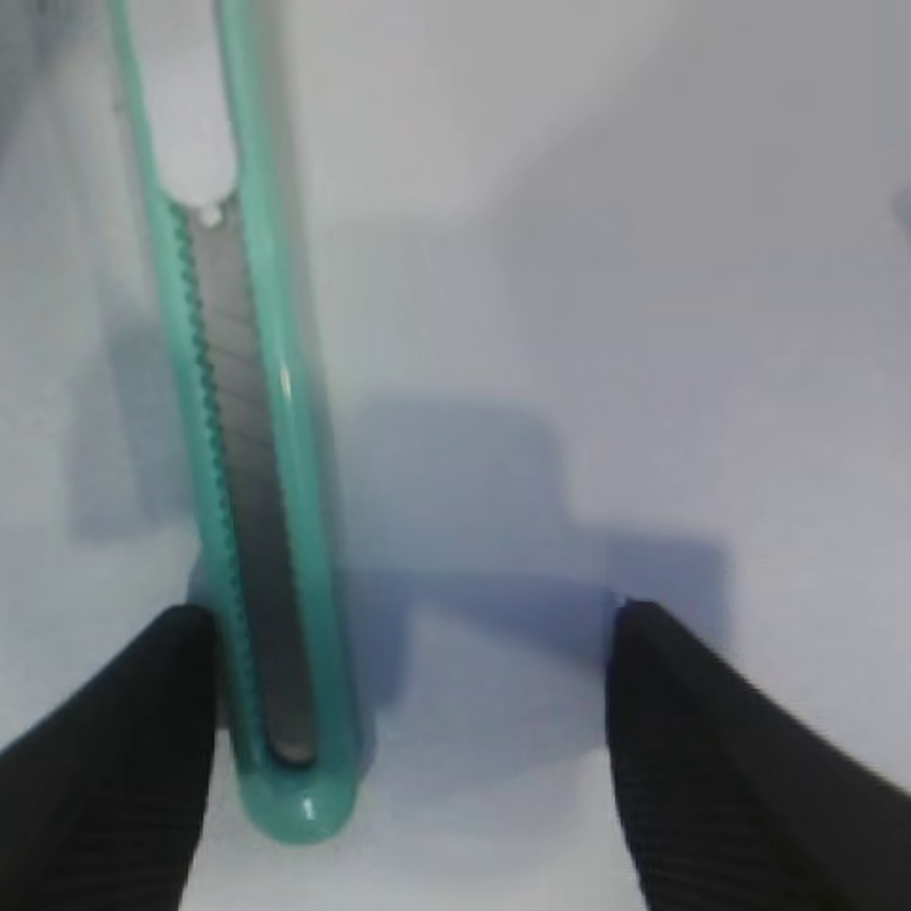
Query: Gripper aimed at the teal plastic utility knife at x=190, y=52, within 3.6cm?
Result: No
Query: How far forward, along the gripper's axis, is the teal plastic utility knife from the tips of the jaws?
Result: ~1.4cm
